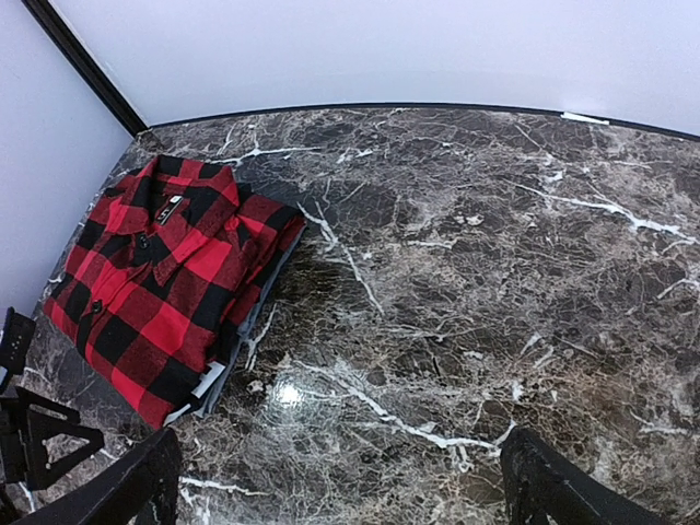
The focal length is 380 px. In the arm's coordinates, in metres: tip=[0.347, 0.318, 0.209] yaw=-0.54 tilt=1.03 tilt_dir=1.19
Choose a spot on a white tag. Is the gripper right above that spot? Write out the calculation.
White tag: pixel (205, 383)
Going straight down, the gripper lands at: (411, 463)
Offset right in the picture ≈ -0.159 m
Offset up in the picture ≈ 0.062 m
Picture right, in the arm's axes = (cos(yaw), sin(yaw)) = (cos(-0.54), sin(-0.54)) = (0.858, -0.514)
Picture up, in the arm's axes = (-sin(yaw), cos(yaw)) = (0.514, 0.858)
Move = offset right × picture right + offset up × picture up = -0.159 × (0.858, -0.514) + 0.062 × (0.514, 0.858) = (-0.105, 0.135) m
Target = tip + move = (0.347, 0.318) + (-0.105, 0.135) = (0.242, 0.453) m
Distance to move = √((-0.105)² + 0.135²) = 0.171 m
Lined up (within 0.02 m)? 0.171 ≥ 0.02, so no
